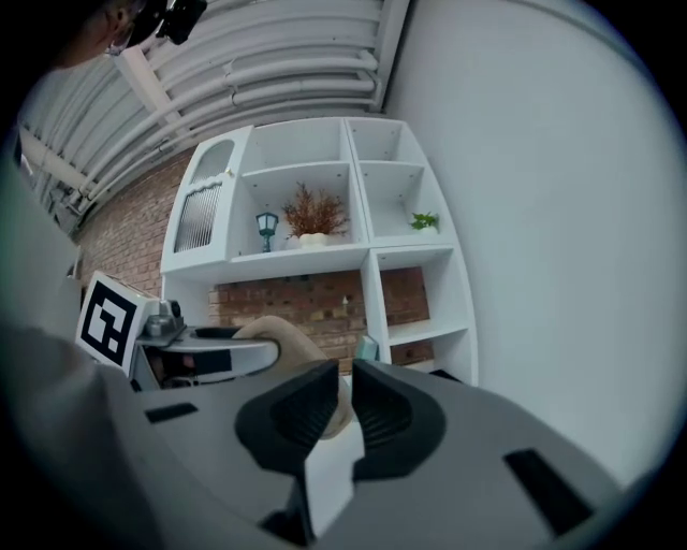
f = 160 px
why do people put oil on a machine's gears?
it cuts down friction so the gears run smoothly and wear out more slowly.
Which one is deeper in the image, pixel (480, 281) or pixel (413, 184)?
pixel (413, 184)
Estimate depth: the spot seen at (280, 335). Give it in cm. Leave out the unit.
15.2
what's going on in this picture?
a fisheye view past a gripper with black fingers shows a white shelving unit with a few decorations, against a brick wall under a ceiling with white pipes.
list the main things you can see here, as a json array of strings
["white shelving unit", "small lantern", "reddish-brown dried plant", "small green plant", "brick wall", "ceiling pipes", "black-and-white square marker", "gripper with black fingers"]
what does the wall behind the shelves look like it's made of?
reddish-brown brick
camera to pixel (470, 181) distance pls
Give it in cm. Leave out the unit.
41.9
